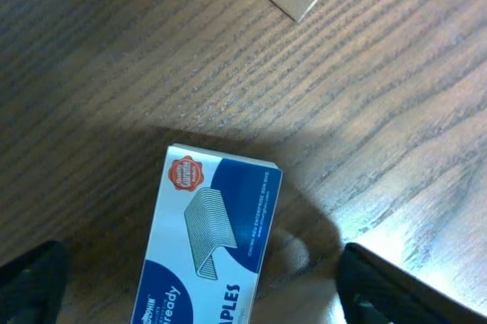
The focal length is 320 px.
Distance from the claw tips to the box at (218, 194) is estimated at 1.0 in.
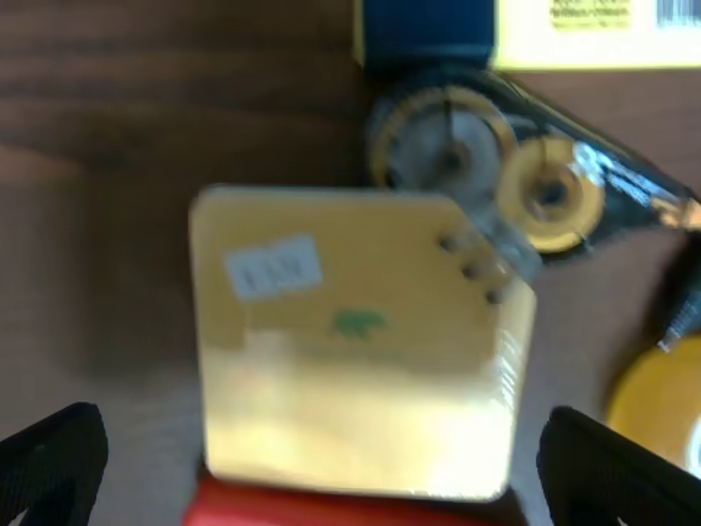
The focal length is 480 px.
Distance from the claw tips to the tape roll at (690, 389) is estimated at 4.0 in.
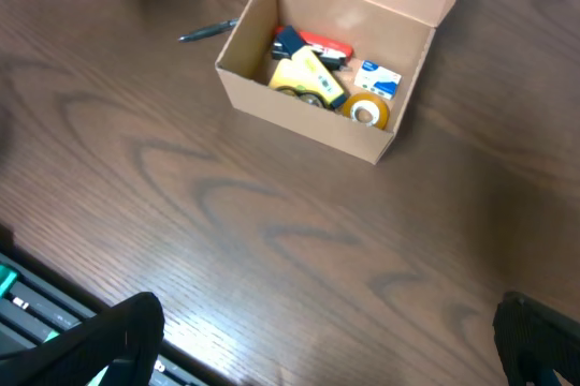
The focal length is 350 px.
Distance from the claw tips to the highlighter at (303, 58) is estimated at 14.8 in.
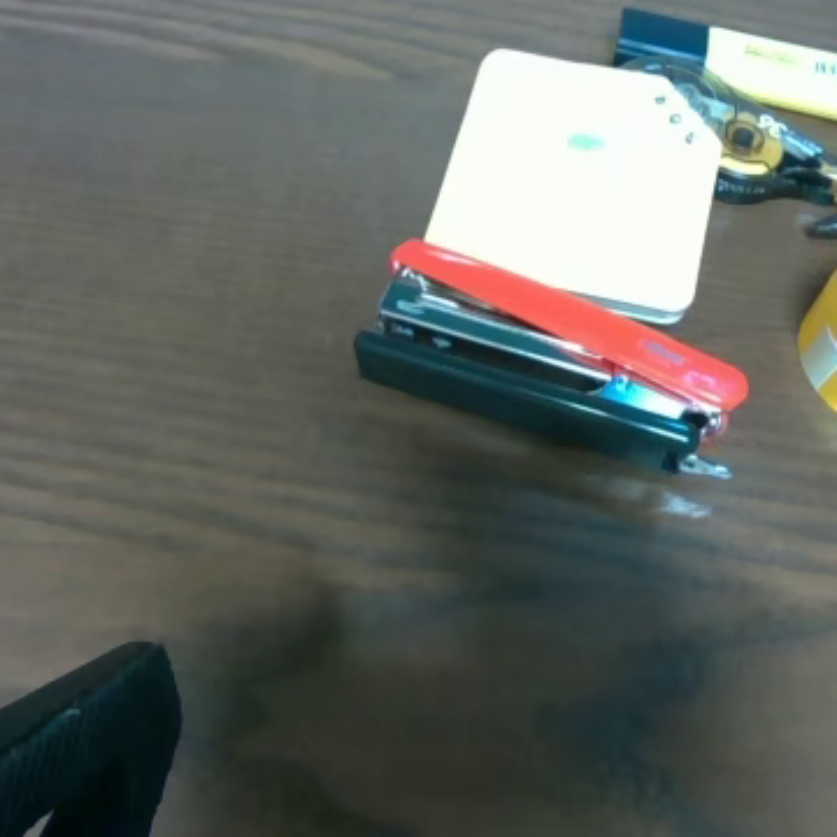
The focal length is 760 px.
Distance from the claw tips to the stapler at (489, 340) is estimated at 4.6 in.
